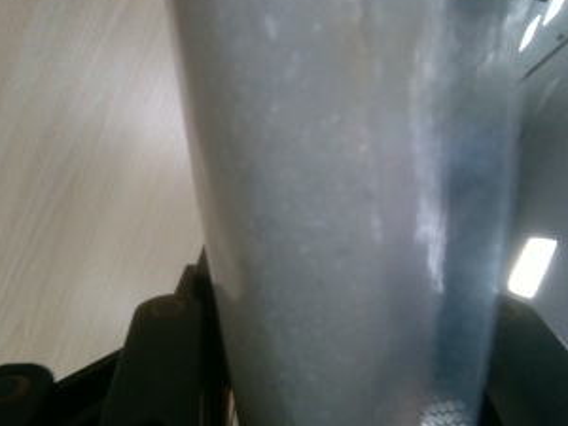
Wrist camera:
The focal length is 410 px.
Q: Give the depth of the spot at pixel <80, 324> relative to the camera.
A: 12.2 inches.
Q: the depth at the spot at pixel <101, 213>?
A: 11.0 inches.
Q: Quick one: depth of the spot at pixel <59, 110>?
A: 8.2 inches.
Q: Let me know how far beyond the spot at pixel <19, 16> the spot at pixel <89, 239> sits along the viewing direction.
A: 4.4 inches.
Q: How far are the spot at pixel <19, 16> and the spot at pixel <89, 239> from each other?
A: 6.0 inches.
Q: I want to know how far the spot at pixel <178, 216> is from the camera.
A: 16.0 inches.
Q: I'd like to know the distance between the spot at pixel <101, 213> and the spot at pixel <59, 110>.
A: 3.5 inches.
